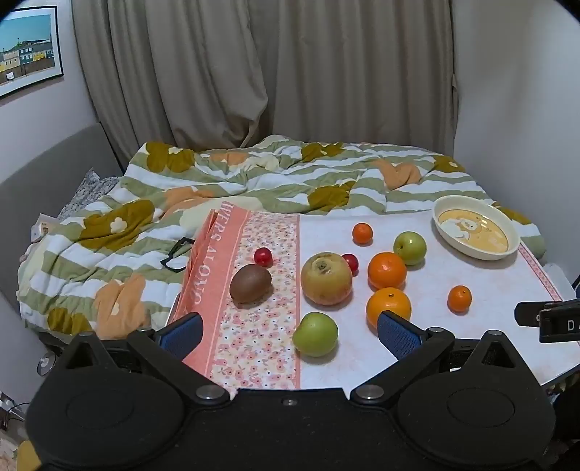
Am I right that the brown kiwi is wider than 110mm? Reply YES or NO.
NO
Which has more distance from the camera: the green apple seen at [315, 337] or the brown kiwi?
brown kiwi
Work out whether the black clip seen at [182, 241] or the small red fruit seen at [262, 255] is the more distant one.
black clip
